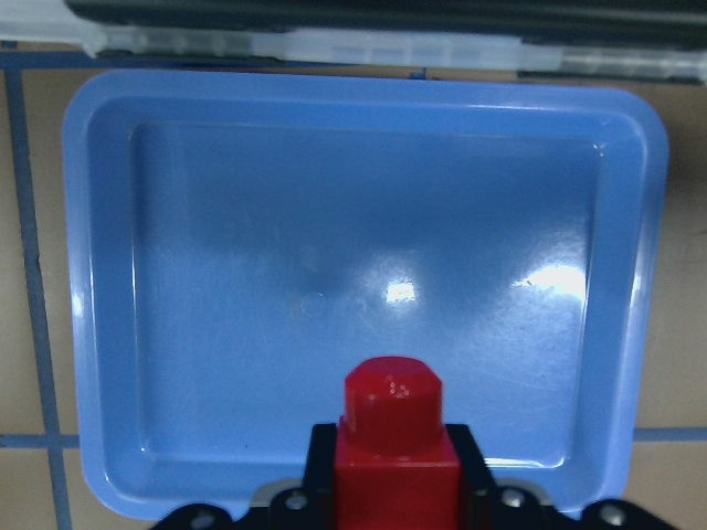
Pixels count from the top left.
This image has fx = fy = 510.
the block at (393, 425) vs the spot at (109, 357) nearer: the block at (393, 425)
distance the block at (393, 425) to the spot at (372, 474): 1.2 cm
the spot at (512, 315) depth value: 32.6 cm
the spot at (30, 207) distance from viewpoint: 31.1 cm
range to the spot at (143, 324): 32.3 cm
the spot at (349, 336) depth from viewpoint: 32.7 cm
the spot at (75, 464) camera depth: 34.0 cm
